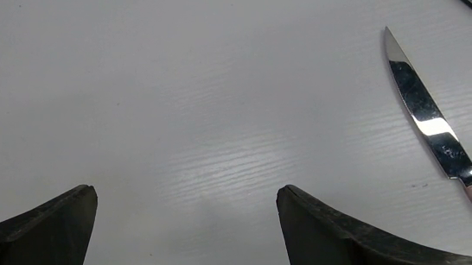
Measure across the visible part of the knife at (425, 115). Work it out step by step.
True span ≈ 1.8 cm
Endpoints: (414, 123), (438, 108)
Span in the image = sqrt((438 - 414)^2 + (123 - 108)^2) = 28 px
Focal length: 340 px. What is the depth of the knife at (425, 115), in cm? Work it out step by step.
Distance from the camera = focal length * true span / span in the image = 340 * 1.8 / 28 = 21.9 cm
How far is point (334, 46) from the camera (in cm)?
24.7
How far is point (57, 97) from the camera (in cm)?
29.9
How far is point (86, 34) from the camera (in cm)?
30.0
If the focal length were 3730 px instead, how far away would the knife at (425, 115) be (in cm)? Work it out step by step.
Distance from the camera = focal length * true span / span in the image = 3730 * 1.8 / 28 = 239.8 cm
